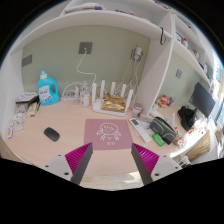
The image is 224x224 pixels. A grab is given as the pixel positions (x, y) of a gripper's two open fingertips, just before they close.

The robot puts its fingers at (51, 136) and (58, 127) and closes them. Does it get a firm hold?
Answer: No

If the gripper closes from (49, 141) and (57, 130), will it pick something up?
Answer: Yes

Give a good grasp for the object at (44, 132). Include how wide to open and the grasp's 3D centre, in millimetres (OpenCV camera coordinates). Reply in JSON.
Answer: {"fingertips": [[48, 139], [55, 129]], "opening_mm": 78, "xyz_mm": [-325, 124, 379]}

